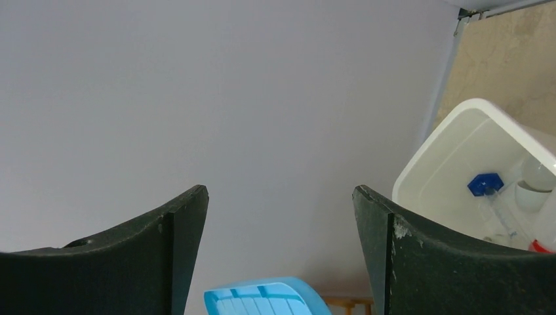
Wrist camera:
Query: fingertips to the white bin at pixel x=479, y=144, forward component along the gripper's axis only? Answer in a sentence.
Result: Depth-wise, along the approach, the white bin at pixel x=479, y=144 lies in front of the fingers by 0.221 metres.
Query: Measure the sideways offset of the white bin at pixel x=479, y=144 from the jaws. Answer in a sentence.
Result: Taken left-right from the claw, the white bin at pixel x=479, y=144 is located 0.317 metres right.
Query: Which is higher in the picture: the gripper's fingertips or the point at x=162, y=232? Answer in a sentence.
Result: In the picture, the gripper's fingertips appear higher than the point at x=162, y=232.
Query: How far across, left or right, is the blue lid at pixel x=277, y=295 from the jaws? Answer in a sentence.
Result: The left/right displacement of the blue lid at pixel x=277, y=295 relative to the tool tip is 0.005 metres left.
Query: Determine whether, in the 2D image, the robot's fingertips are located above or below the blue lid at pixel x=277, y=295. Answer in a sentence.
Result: In the 2D image, the robot's fingertips are above the blue lid at pixel x=277, y=295.
